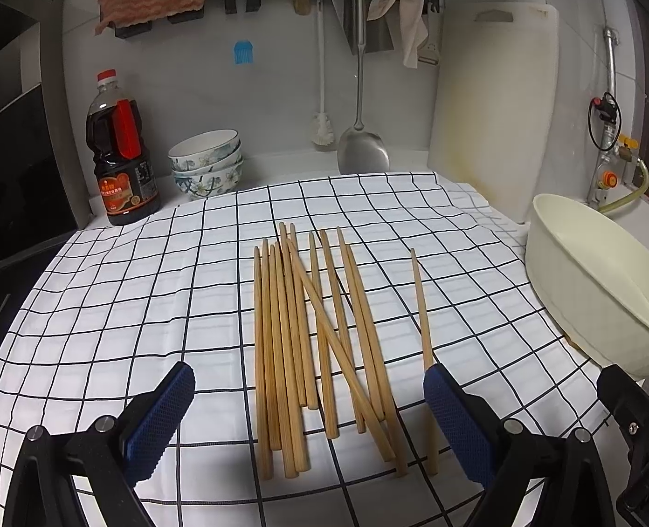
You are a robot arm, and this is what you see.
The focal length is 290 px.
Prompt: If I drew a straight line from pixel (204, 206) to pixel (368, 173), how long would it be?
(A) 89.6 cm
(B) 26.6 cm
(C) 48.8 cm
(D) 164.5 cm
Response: B

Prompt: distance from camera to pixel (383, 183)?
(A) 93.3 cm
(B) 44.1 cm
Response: B

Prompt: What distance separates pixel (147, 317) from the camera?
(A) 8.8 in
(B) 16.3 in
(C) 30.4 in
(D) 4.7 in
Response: A

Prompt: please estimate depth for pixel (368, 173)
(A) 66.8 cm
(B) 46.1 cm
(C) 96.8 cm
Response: B

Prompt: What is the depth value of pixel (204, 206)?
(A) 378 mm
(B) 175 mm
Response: A

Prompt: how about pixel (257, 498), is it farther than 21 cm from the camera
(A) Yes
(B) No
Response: B

